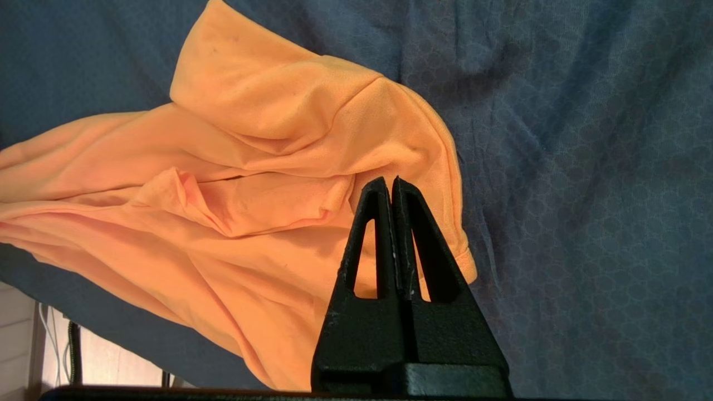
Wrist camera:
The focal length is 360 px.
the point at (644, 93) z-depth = 6.2 in
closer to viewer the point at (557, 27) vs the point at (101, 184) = The point at (557, 27)
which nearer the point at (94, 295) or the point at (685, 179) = The point at (685, 179)
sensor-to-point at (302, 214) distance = 8.1 in
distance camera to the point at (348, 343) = 3.0 in
